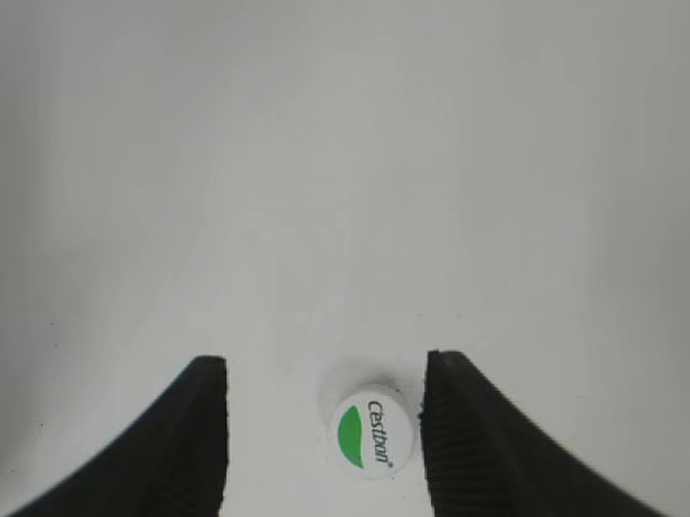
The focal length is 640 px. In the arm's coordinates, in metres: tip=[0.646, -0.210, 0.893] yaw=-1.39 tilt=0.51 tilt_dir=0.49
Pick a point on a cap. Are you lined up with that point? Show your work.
Cap: at (371, 434)
Where the gripper would land: (372, 353)
Gap right in the picture ≈ 0.000 m
Gap up in the picture ≈ -0.027 m
Picture right, in the arm's axes = (cos(yaw), sin(yaw)) = (cos(-1.39), sin(-1.39)) = (0.180, -0.984)
Picture up, in the arm's axes = (-sin(yaw), cos(yaw)) = (0.984, 0.180)
Move = gap right * picture right + gap up * picture up = 0.000 * (0.180, -0.984) + (-0.027) * (0.984, 0.180) = (-0.027, -0.005) m
New position = tip + move = (0.646, -0.210) + (-0.027, -0.005) = (0.619, -0.215) m
Length of the move = sqrt((-0.027)^2 + (-0.005)^2) = 0.027 m
Lined up (within 0.02 m)? 0.027 >= 0.02, so no
